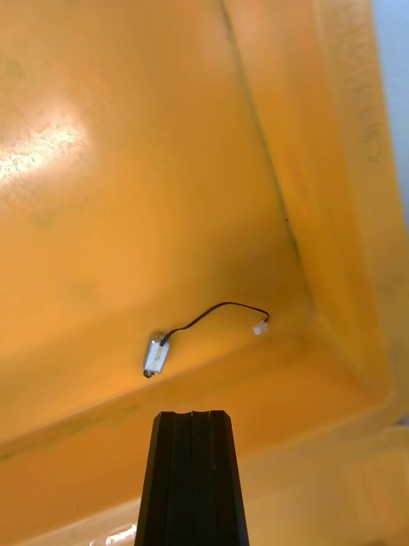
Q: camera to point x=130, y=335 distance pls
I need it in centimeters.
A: 19.4 centimeters
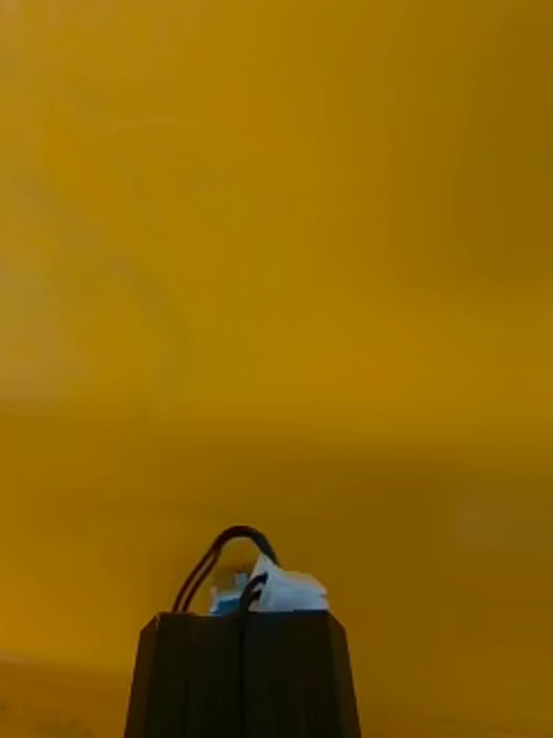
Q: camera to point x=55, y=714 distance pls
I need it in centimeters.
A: 16.3 centimeters
